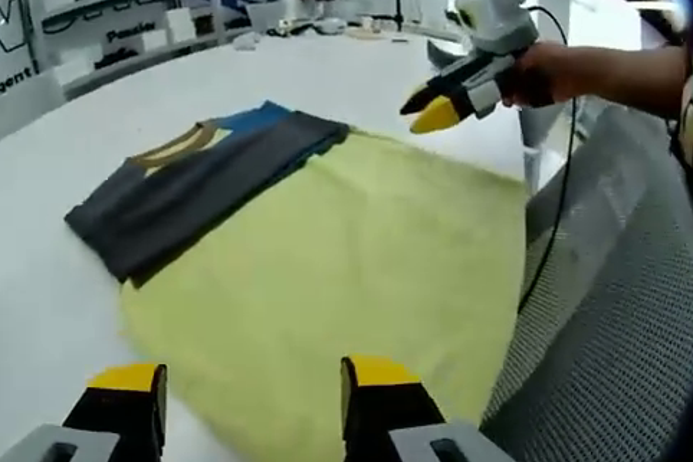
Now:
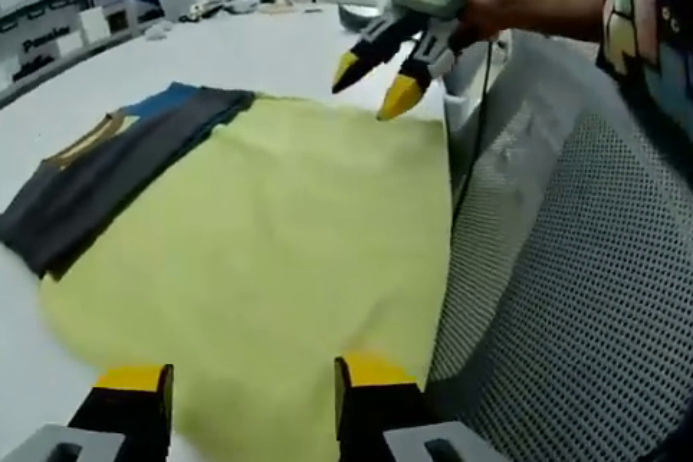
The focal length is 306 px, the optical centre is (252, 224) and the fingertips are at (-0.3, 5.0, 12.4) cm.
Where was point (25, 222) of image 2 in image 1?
[106, 220]
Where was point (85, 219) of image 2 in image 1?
[173, 230]
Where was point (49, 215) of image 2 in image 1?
[134, 218]
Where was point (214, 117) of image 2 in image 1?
[310, 146]
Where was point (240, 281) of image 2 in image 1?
[324, 319]
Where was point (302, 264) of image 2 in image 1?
[383, 309]
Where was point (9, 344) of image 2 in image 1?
[74, 340]
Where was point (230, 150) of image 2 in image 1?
[324, 182]
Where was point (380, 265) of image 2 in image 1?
[453, 320]
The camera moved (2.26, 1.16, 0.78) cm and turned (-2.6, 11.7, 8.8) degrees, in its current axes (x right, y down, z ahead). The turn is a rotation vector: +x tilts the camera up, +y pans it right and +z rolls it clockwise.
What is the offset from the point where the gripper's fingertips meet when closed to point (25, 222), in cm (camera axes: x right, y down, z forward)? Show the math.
Match in image 1: (106, 220)
Lens distortion: too large to triangulate
Estimated depth ≈ 23.3 cm
Right of the camera ≈ -21.8 cm
Down from the camera ≈ -0.2 cm
Offset = (right, down, depth) - fingertips = (-21.8, -0.2, 23.3) - (-0.3, 5.0, 12.4) = (-21.5, -5.2, 10.9) cm
If I closed now, would that point be between the fingertips? no
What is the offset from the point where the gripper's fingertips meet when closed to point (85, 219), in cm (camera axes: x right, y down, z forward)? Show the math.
Match in image 1: (173, 230)
Lens distortion: too large to triangulate
Estimated depth ≈ 22.9 cm
Right of the camera ≈ -14.0 cm
Down from the camera ≈ -0.5 cm
Offset = (right, down, depth) - fingertips = (-14.0, -0.5, 22.9) - (-0.3, 5.0, 12.4) = (-13.7, -5.5, 10.5) cm
If I closed now, would that point be between the fingertips? no
